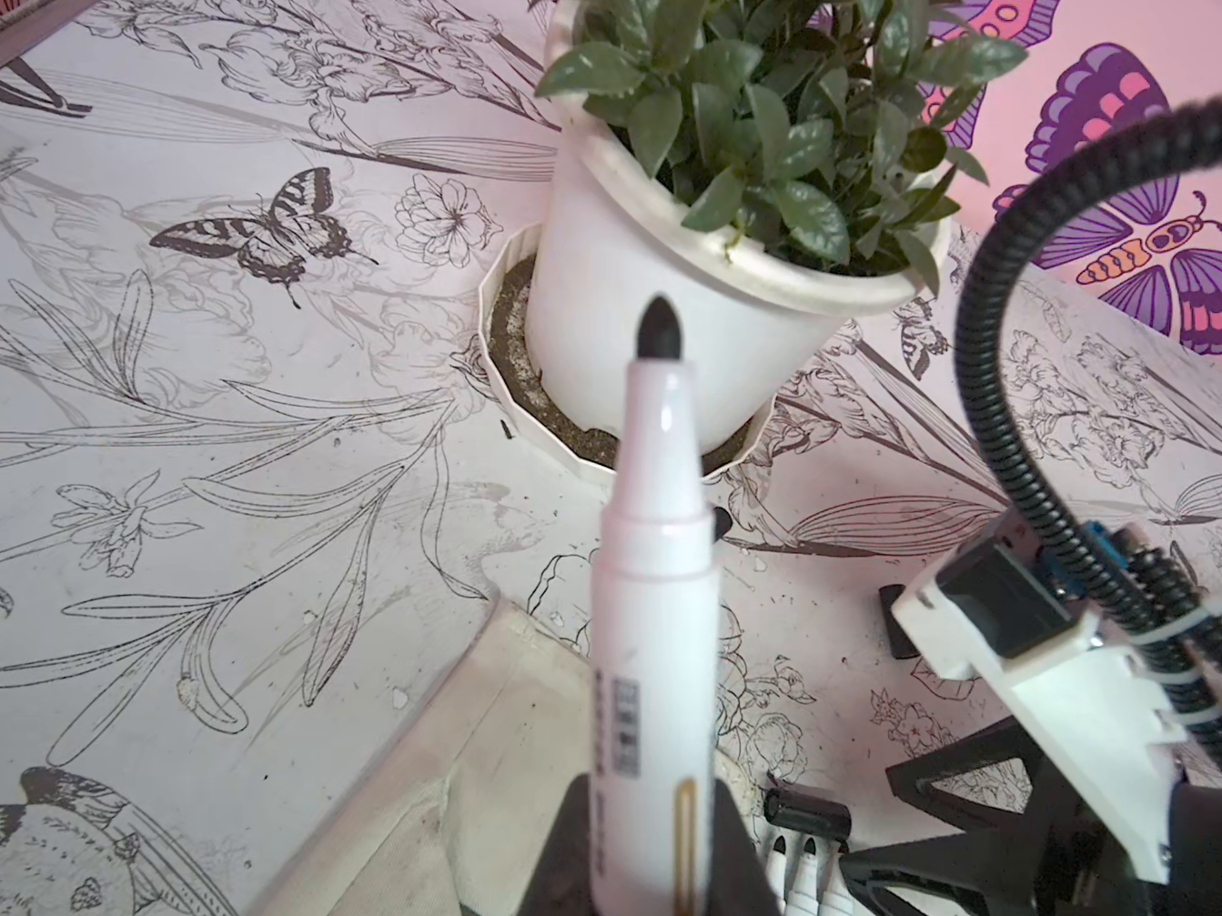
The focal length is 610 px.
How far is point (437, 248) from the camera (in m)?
0.329
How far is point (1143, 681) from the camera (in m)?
0.172
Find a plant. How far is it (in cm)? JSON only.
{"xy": [774, 141], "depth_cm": 17.5}
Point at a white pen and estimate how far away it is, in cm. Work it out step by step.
Location: (653, 577)
Opposite edges: (591, 658), (717, 658)
Size in the image = 717 - 591 = 126 px
Actual size ≈ 1.2 cm
Depth = focal length * actual size / size in the image = 610 * 1.2 / 126 = 5.8 cm
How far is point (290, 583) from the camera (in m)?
0.234
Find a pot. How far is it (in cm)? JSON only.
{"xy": [762, 311], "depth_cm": 21.3}
